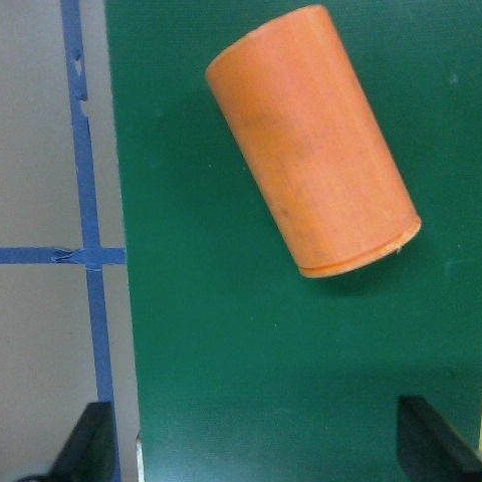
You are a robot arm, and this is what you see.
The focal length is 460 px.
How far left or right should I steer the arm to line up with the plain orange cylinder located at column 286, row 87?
Right: 0.9 cm.
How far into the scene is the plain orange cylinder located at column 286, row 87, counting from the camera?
14.4 cm.
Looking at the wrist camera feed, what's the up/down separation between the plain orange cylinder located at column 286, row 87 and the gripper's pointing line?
Up: 10.8 cm.
